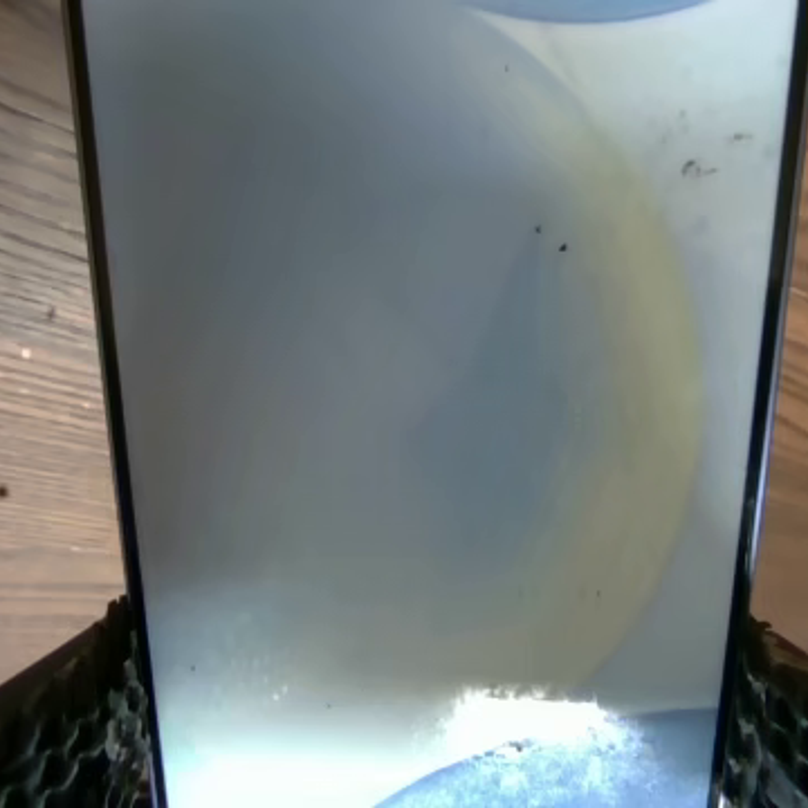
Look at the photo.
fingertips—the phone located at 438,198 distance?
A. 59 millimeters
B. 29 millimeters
A
